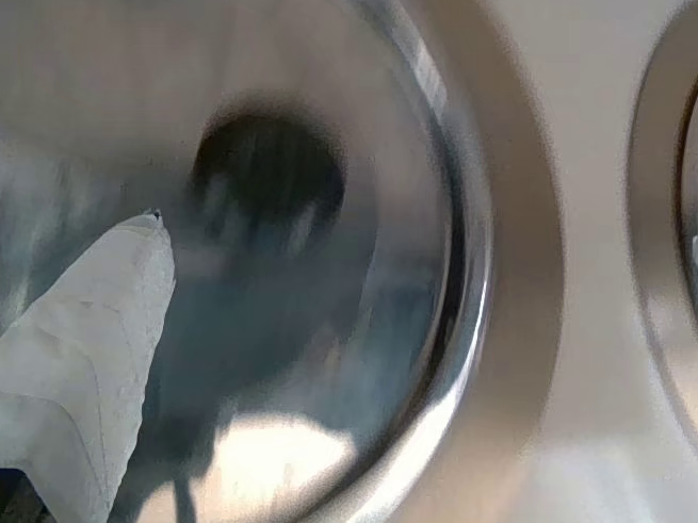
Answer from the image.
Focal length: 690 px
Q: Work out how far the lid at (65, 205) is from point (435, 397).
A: 134 millimeters
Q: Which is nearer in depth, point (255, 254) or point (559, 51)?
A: Point (255, 254)
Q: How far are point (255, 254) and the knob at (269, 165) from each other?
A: 30 millimeters
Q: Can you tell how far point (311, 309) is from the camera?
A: 230 millimeters
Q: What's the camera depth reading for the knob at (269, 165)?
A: 233 millimeters
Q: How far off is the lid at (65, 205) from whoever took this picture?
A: 207 millimeters
